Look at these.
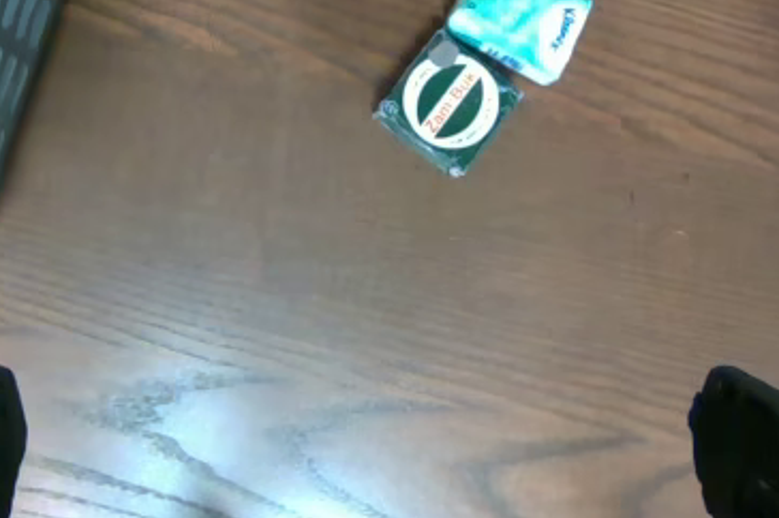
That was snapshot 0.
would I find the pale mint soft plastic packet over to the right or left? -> right
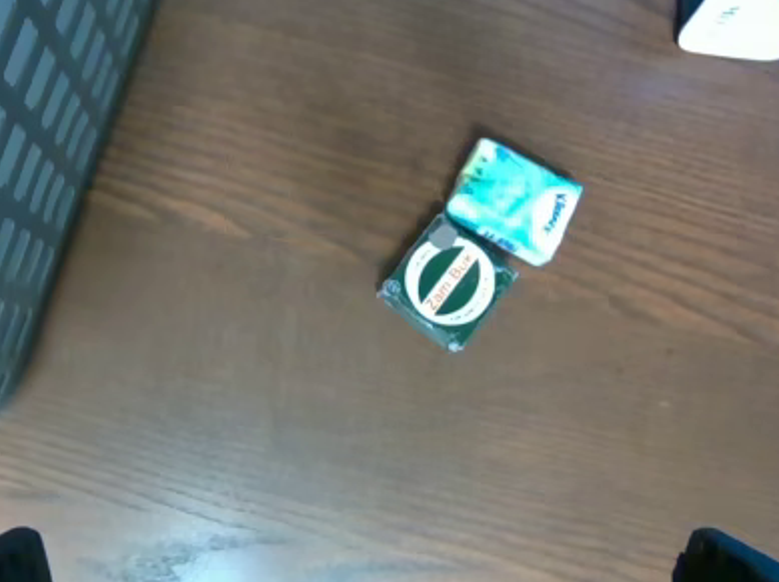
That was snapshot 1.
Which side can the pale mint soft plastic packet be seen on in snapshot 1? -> right
